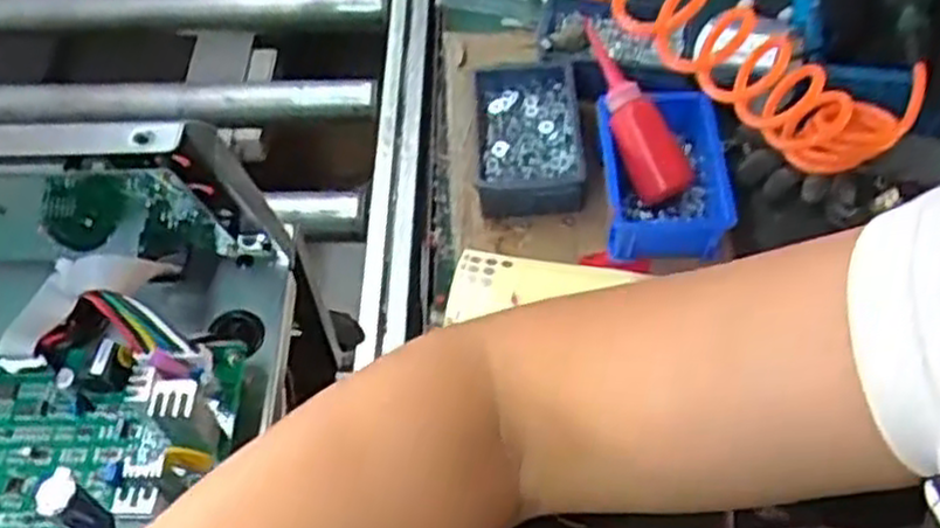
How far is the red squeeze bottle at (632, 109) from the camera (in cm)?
78.1
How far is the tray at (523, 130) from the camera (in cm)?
80.8
